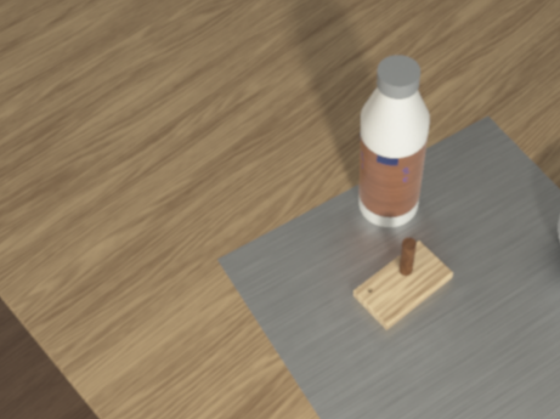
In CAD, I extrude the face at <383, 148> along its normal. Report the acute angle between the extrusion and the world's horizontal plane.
0 deg
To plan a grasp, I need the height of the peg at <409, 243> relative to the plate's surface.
0.04 metres
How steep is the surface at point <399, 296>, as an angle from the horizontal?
0 deg
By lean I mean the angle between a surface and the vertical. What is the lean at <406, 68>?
90 deg
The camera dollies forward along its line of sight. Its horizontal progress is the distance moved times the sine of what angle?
34 deg
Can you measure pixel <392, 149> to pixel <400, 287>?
0.12 metres
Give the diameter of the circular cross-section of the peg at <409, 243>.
0.01 metres
